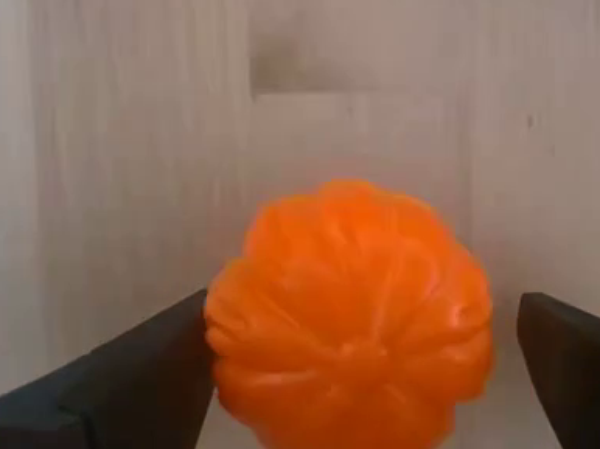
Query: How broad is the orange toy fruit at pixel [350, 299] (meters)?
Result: 0.047 meters
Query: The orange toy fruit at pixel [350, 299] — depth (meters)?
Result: 0.081 meters
